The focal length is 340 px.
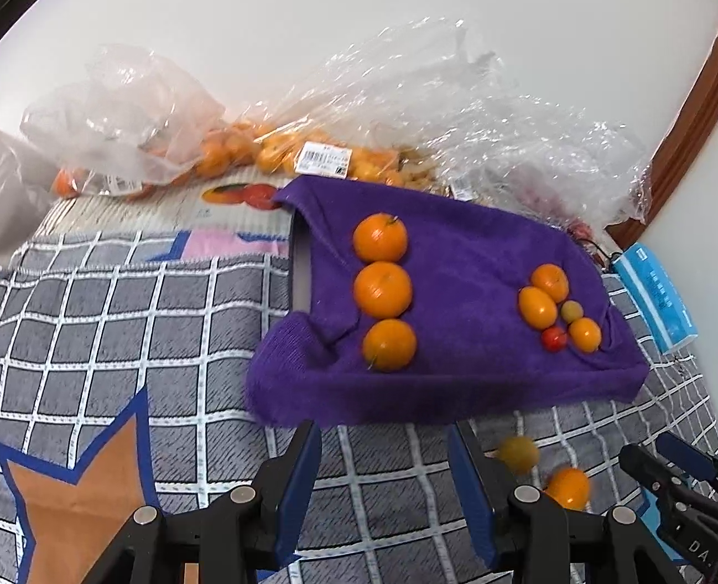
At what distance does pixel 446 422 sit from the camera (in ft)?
0.65

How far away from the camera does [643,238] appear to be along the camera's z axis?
1.792 ft

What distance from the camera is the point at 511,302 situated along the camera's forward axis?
0.959 ft

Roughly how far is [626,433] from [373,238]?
0.29 metres

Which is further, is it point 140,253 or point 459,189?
point 459,189

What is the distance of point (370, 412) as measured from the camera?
180 mm

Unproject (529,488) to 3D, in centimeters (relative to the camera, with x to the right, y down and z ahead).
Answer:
(4.3, 4.8, 6.7)

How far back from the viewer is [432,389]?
17.8 centimetres

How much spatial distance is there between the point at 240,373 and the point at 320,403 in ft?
0.17

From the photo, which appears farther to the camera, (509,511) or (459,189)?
(459,189)

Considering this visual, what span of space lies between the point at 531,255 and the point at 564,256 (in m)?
0.06

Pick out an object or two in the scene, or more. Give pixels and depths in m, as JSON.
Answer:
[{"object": "purple towel", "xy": [461, 356], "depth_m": 0.234}]

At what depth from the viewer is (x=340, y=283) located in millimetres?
251

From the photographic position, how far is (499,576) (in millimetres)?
130

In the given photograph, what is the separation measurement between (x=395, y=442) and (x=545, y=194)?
1.121 ft

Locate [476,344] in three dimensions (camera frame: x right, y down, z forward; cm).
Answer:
(8.9, 3.9, 24.7)

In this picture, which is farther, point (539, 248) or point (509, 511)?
point (539, 248)

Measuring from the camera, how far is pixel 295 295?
0.736 ft
